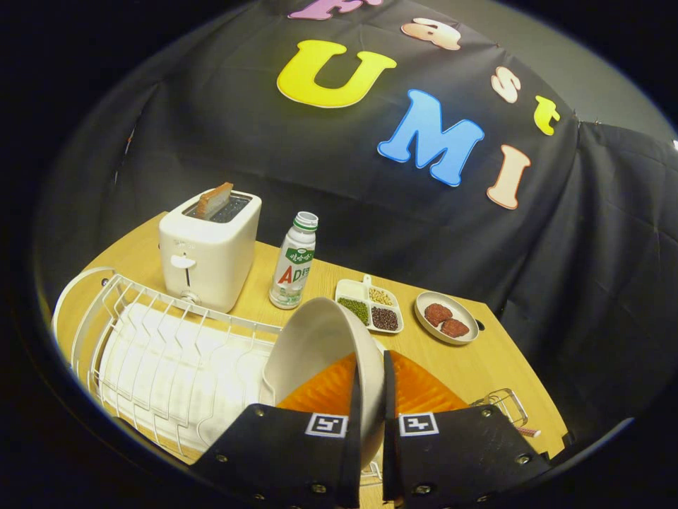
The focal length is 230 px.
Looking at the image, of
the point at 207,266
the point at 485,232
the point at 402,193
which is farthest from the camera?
the point at 485,232

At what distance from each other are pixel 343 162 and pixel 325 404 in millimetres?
649

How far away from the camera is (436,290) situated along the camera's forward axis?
2.767ft

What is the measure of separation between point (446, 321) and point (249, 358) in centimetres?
43.3

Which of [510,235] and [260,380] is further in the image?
[510,235]

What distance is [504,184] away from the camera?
67.4 centimetres

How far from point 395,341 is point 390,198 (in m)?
0.478

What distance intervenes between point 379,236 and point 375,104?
47.7 cm

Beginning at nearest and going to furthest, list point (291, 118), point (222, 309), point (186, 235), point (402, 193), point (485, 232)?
1. point (186, 235)
2. point (222, 309)
3. point (291, 118)
4. point (402, 193)
5. point (485, 232)

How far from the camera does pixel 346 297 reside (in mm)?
459

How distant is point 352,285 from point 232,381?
341 mm

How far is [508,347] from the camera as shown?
46.3 centimetres

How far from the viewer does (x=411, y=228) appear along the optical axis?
2.387 ft

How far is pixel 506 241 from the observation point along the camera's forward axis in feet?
2.518

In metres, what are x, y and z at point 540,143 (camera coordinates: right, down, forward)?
(0.822, -0.577, 0.584)

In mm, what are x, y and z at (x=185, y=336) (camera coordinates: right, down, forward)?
(-223, 125, 252)

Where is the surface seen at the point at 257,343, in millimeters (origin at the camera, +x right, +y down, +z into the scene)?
(-122, 142, 296)

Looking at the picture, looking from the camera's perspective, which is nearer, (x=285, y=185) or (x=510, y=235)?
(x=285, y=185)

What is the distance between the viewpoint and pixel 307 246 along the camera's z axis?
1.098 ft

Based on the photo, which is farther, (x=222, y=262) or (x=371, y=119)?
(x=371, y=119)

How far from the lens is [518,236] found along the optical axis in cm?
76.1

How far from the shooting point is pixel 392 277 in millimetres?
803

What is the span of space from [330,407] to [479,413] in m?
0.058
